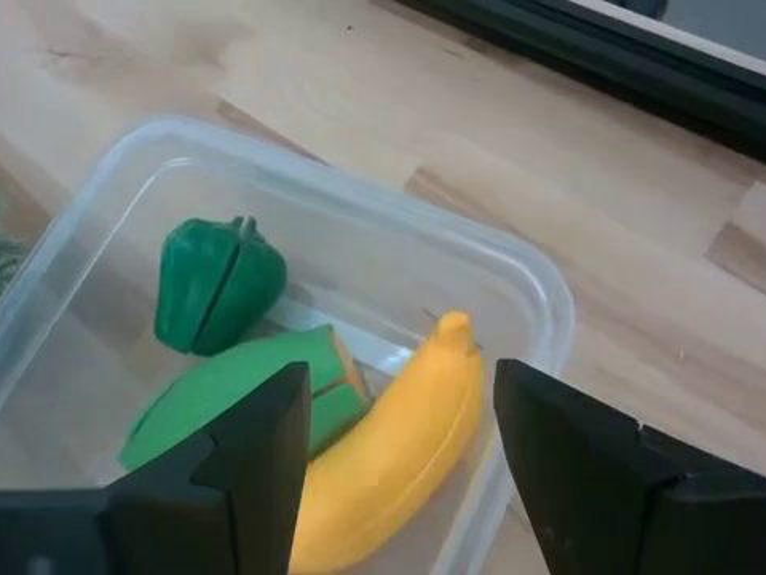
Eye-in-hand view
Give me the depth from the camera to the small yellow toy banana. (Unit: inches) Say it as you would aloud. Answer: six inches
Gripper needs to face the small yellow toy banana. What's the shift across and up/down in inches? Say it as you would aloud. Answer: left: zero inches and down: two inches
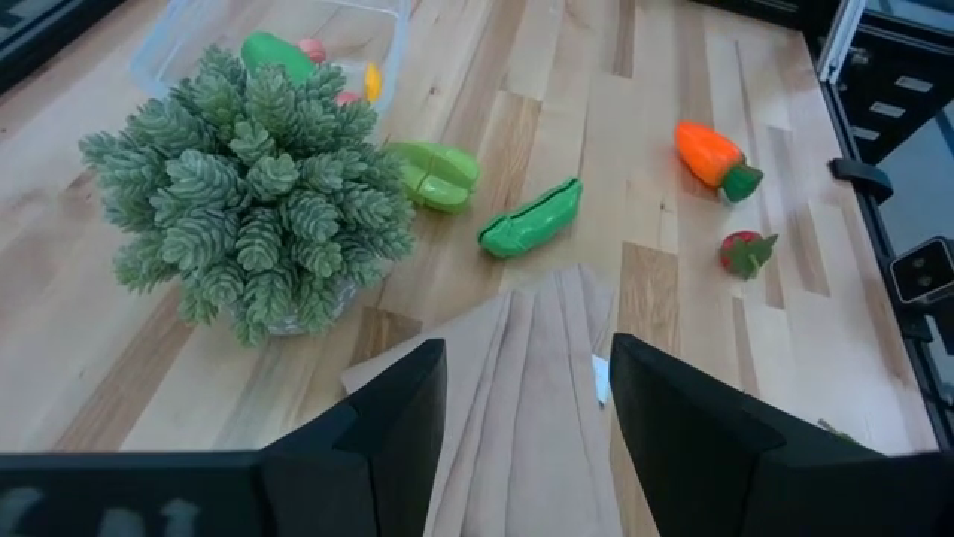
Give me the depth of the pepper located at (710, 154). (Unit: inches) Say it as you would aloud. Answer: sixteen inches
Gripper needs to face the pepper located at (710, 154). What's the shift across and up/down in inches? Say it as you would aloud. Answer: right: seven inches and up: zero inches
